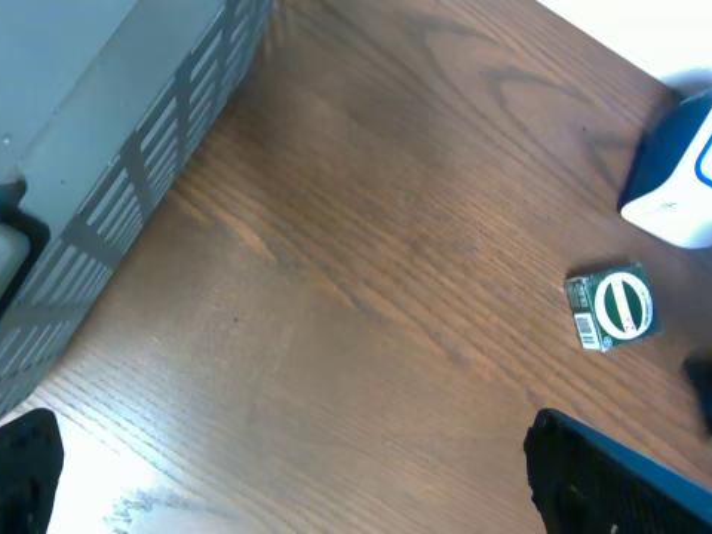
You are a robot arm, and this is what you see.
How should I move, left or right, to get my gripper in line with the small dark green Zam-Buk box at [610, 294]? Right.
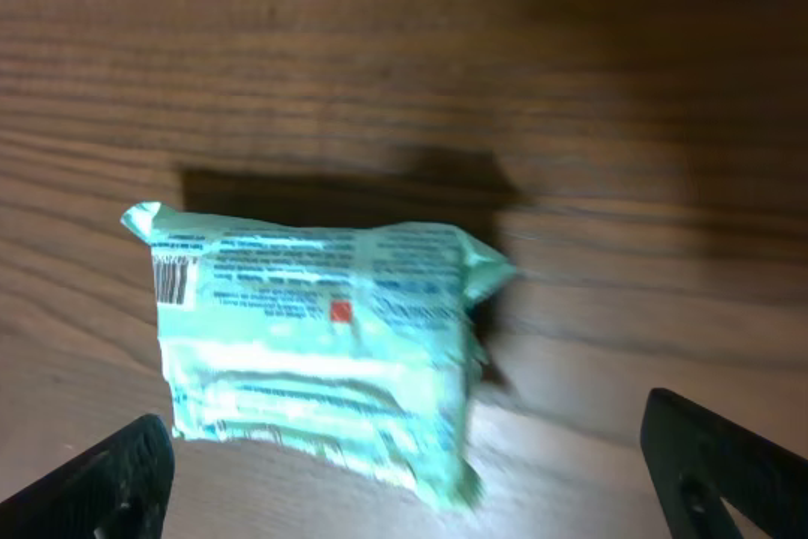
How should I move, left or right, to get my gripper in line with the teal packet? Left.
